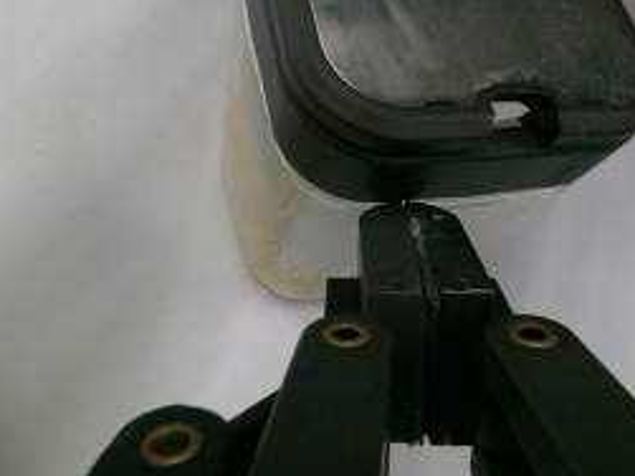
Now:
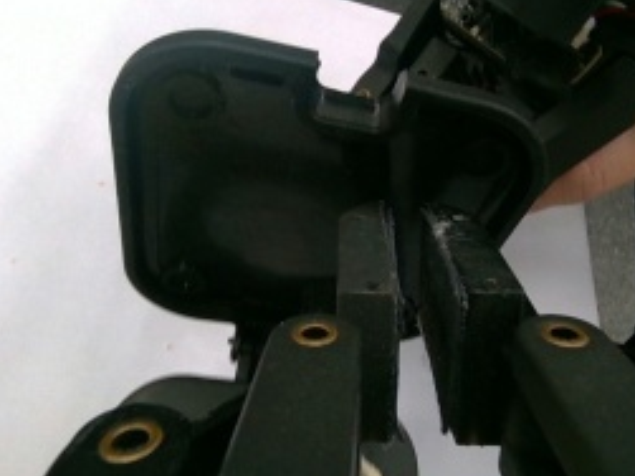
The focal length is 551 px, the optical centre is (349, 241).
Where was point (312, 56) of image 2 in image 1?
moved
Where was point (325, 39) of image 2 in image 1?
out of view
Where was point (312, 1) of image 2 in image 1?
out of view
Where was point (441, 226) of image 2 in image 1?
on the gripper
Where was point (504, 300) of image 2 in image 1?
on the gripper
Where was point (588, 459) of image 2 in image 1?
on the gripper
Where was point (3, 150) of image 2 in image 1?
out of view
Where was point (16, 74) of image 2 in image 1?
out of view
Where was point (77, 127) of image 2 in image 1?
out of view
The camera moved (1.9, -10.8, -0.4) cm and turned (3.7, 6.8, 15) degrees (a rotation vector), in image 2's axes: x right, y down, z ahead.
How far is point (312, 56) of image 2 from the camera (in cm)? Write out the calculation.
Same point in image 1: it moved, so can't triangulate
Estimated depth ≈ 7.5 cm
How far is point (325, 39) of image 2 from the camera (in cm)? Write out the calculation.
Same point in image 1: out of view, so can't triangulate
Estimated depth ≈ 32.6 cm
